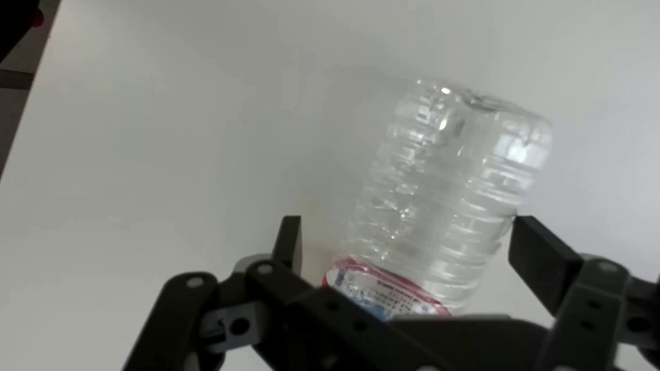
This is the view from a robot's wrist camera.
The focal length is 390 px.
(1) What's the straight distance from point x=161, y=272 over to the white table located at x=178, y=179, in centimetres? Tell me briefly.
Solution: Going straight from point x=161, y=272 to the white table located at x=178, y=179 covers 5.7 cm.
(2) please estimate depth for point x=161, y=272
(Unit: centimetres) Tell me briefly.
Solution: Point x=161, y=272 sits 22.5 cm from the camera.
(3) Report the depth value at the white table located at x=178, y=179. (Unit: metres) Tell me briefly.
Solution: The depth of the white table located at x=178, y=179 is 0.211 m.
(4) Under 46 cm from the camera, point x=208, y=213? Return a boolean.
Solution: true
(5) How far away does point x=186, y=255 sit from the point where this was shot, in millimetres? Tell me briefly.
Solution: The distance between the lens and point x=186, y=255 is 221 mm.
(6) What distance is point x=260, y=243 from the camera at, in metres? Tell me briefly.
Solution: Relative to the camera, point x=260, y=243 sits at a depth of 0.214 m.
